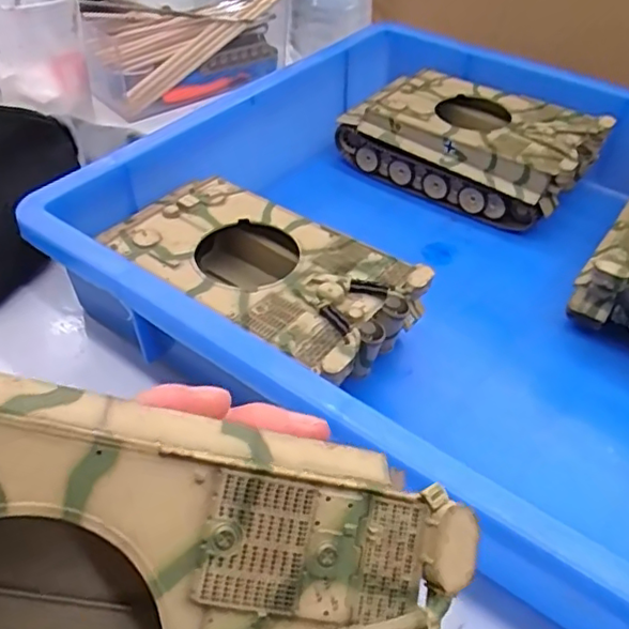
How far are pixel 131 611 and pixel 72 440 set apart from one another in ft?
0.18

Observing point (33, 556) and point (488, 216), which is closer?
point (33, 556)

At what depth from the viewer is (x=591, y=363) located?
1.213ft

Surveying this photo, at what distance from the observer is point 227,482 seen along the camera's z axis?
0.432 ft

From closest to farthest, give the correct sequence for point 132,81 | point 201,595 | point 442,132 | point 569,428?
point 201,595, point 569,428, point 442,132, point 132,81

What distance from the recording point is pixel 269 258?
0.40 meters

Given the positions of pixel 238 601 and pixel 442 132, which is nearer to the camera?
pixel 238 601

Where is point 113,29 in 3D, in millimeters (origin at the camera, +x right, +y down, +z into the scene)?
(-180, -255, 564)

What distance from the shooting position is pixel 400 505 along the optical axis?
0.14m

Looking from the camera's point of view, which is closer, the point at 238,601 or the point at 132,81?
the point at 238,601

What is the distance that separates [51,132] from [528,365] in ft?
1.15

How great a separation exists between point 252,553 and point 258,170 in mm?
376

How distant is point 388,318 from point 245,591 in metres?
0.20

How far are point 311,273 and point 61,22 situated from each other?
317 mm

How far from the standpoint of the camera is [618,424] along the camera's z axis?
0.34 metres

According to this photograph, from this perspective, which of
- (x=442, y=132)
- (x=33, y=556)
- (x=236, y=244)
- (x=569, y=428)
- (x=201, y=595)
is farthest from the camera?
(x=442, y=132)

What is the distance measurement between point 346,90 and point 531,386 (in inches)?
11.80

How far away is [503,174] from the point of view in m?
0.44

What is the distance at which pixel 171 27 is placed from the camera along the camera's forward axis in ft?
1.88

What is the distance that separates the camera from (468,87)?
512mm

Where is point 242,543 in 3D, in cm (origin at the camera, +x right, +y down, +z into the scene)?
(-1.5, 4.7, 13.1)

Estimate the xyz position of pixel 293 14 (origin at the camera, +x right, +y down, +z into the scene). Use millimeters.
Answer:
(-20, -294, 618)

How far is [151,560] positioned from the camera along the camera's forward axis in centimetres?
12.5
